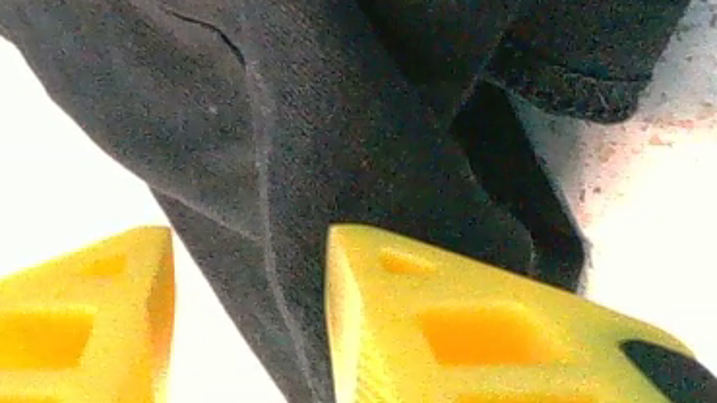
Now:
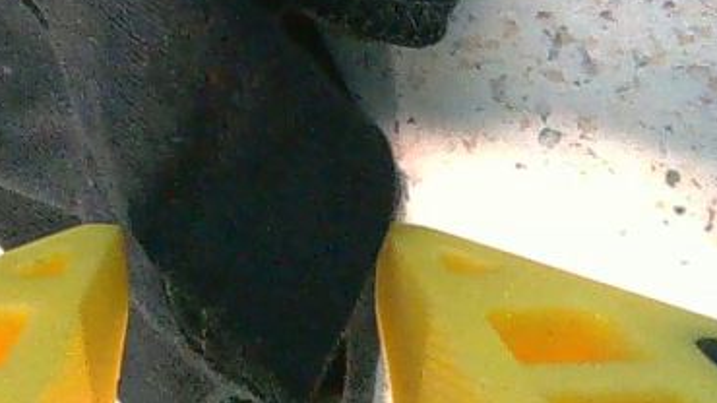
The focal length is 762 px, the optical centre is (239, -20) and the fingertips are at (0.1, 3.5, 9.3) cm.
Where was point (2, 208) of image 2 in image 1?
[201, 232]
